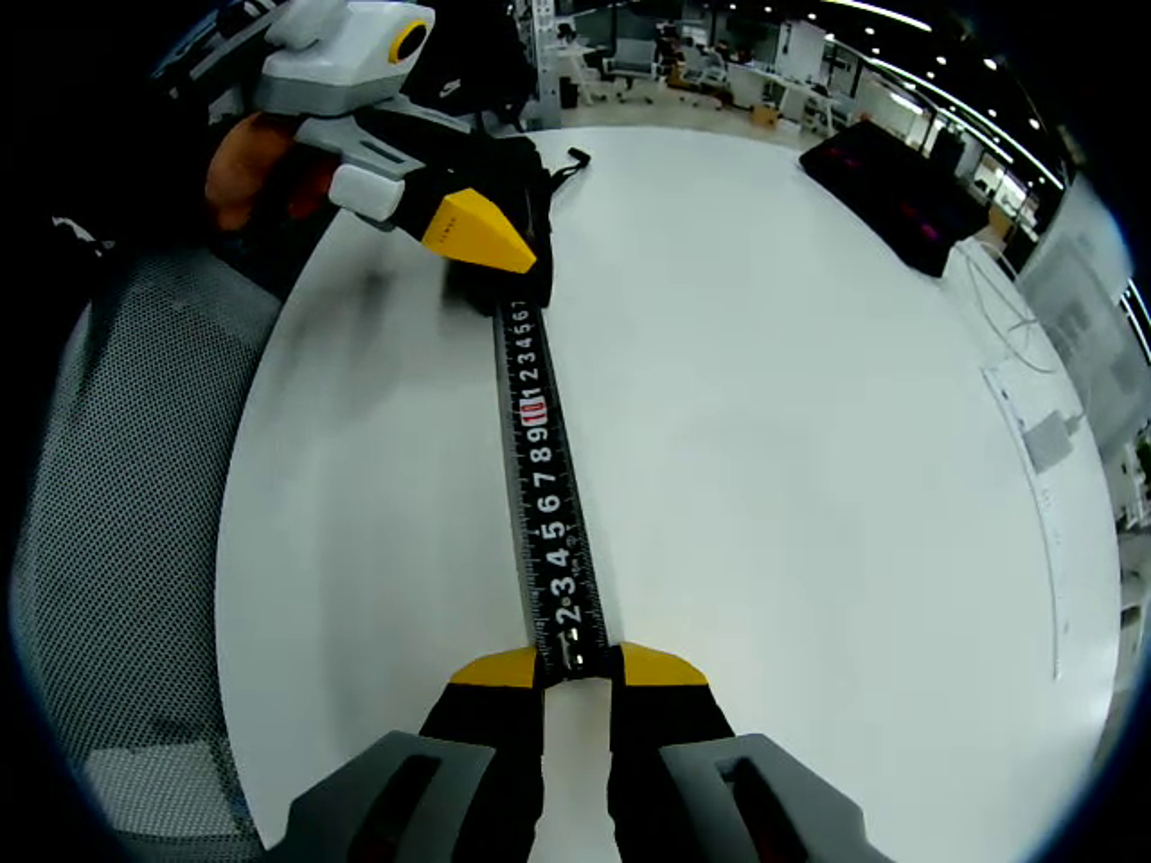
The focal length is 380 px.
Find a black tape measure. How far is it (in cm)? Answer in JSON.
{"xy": [562, 594], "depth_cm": 11.4}
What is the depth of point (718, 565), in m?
0.14
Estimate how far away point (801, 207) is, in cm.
26.2
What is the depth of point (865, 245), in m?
0.24
